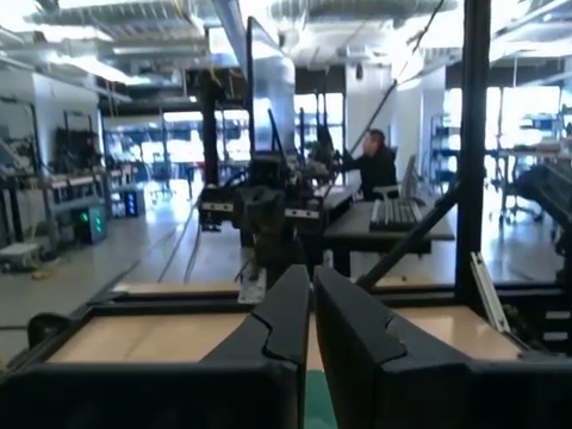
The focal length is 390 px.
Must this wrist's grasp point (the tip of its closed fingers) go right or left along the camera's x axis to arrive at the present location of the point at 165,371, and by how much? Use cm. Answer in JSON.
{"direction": "left", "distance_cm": 1.8}

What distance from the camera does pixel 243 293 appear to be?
2.530 ft

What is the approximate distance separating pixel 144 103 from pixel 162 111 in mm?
258

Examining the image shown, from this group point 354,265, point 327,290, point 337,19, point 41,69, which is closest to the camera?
point 327,290

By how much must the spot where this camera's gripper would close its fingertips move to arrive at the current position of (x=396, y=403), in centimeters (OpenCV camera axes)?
(0.8, 0.6, -5.6)

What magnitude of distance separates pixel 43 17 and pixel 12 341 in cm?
358.9

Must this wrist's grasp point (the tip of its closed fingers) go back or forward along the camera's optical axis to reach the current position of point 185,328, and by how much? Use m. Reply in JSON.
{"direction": "forward", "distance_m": 0.565}

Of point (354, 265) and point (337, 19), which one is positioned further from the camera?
point (337, 19)

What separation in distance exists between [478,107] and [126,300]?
76.4cm

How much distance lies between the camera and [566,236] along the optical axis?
789 mm

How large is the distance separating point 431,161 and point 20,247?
455.2 cm

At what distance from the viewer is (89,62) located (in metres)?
4.791

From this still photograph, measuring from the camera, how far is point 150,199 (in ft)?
16.042

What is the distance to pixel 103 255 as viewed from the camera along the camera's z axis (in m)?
4.116

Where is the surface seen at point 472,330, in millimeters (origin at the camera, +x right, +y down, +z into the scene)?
(312, 195, 648)

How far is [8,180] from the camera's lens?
12.605 ft

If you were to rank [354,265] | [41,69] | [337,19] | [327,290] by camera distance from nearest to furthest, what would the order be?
1. [327,290]
2. [354,265]
3. [337,19]
4. [41,69]

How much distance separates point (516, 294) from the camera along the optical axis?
2.491 feet

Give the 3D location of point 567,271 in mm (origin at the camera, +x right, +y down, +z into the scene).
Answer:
(574, 116, 792)

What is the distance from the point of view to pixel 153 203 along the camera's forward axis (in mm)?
4885

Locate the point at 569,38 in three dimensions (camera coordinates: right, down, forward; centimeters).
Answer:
(321.6, -200.0, 444.1)

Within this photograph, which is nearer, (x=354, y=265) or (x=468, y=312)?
(x=468, y=312)

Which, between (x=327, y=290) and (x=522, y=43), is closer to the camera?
(x=327, y=290)

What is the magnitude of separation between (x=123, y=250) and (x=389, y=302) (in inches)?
157.17

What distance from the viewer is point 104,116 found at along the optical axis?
192.64 inches

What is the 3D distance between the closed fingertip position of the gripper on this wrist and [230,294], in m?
0.707

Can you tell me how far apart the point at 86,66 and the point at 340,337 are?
18.636 ft
